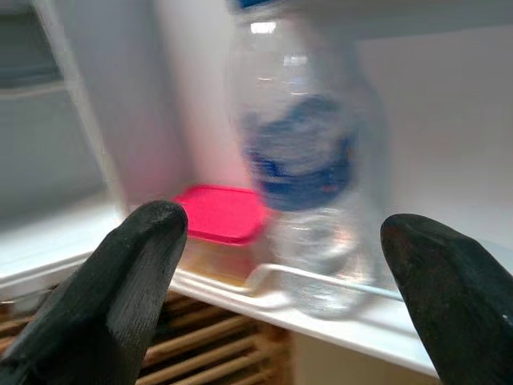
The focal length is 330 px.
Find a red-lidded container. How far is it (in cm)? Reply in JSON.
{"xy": [227, 245], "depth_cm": 25.2}
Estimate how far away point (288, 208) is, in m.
0.200
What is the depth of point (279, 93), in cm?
17.2
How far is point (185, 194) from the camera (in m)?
0.307
